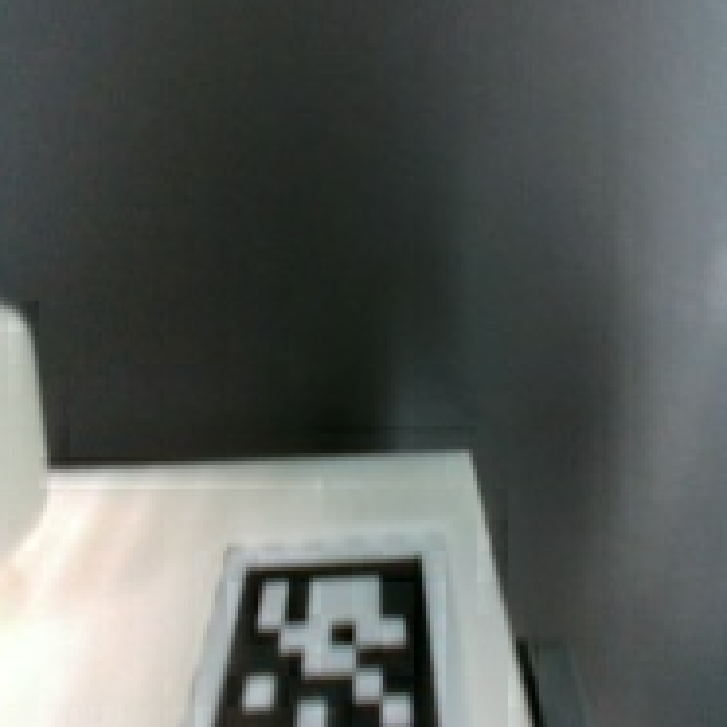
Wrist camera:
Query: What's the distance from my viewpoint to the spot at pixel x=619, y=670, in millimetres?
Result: The distance between the lens and the spot at pixel x=619, y=670 is 116 millimetres.
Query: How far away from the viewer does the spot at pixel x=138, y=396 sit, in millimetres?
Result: Relative to the camera, the spot at pixel x=138, y=396 sits at a depth of 105 millimetres.
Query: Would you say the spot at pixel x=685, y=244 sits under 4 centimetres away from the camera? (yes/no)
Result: No
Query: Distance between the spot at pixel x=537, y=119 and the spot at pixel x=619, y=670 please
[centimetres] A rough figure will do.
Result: The Euclidean distance from the spot at pixel x=537, y=119 to the spot at pixel x=619, y=670 measures 6 centimetres.
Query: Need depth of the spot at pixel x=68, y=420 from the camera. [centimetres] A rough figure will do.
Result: The spot at pixel x=68, y=420 appears at a camera distance of 11 centimetres.
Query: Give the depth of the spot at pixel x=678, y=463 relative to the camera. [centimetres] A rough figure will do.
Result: The spot at pixel x=678, y=463 appears at a camera distance of 11 centimetres.
